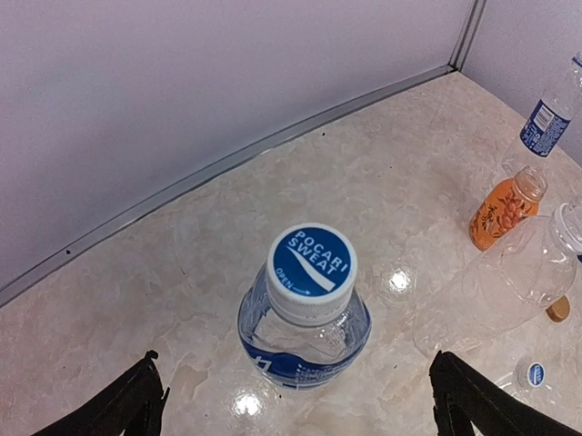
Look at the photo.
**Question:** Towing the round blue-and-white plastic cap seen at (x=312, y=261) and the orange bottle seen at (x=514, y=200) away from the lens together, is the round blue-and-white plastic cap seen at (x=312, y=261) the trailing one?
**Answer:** Yes

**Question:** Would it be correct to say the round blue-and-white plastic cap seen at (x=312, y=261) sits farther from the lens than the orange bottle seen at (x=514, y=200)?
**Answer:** No

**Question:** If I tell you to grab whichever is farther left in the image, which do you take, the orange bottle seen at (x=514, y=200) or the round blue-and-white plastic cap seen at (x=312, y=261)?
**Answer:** The round blue-and-white plastic cap

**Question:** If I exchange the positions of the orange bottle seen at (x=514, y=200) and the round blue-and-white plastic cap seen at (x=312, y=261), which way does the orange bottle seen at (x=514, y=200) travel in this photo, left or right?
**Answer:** Left

